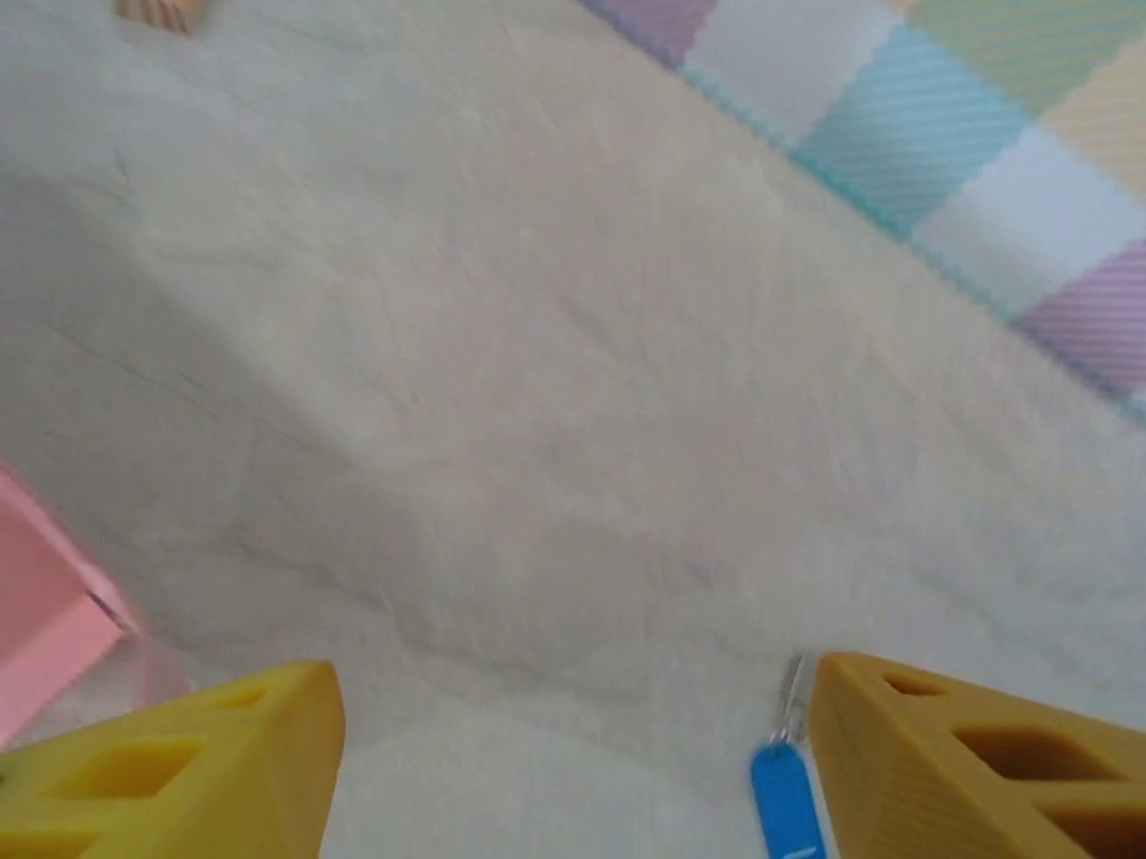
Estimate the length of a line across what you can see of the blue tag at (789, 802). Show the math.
True size ≈ 2.1 cm
Opposite edges: (757, 810), (812, 798)
Size in pixels = √((812 − 757)² + (810 − 798)²) = 56 px
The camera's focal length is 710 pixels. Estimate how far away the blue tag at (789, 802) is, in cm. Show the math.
Depth = focal length × true size ÷ size in pixels = 710 × 2.1 ÷ 56 = 26.6 cm
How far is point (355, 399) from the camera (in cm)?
26.3
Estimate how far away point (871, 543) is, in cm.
31.7
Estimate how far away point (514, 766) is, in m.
0.231
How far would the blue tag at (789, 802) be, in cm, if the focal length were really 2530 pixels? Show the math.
Depth = focal length × true size ÷ size in pixels = 2530 × 2.1 ÷ 56 = 94.9 cm
